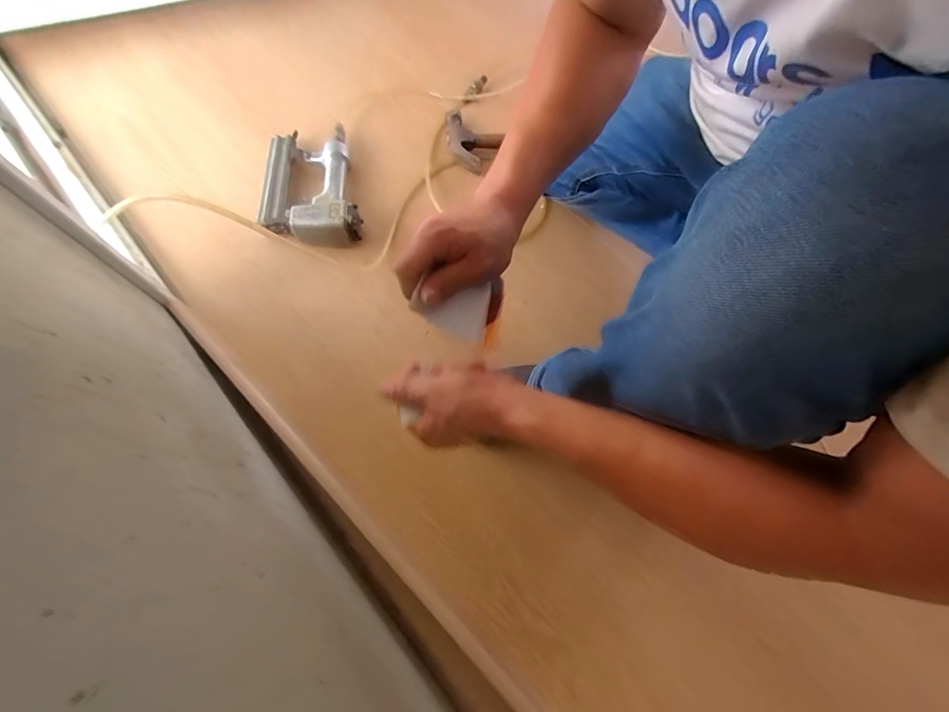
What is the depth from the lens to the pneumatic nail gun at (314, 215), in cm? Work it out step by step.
Edge pixels: (338, 123), (338, 247)
Real size parallel to the image plane ≈ 22.5 cm
Apparent size = 247 − 123 = 124 px
Focal length ≈ 420 px
Depth = focal length × real size / apparent size = 420 × 22.5 / 124 = 76.2 cm
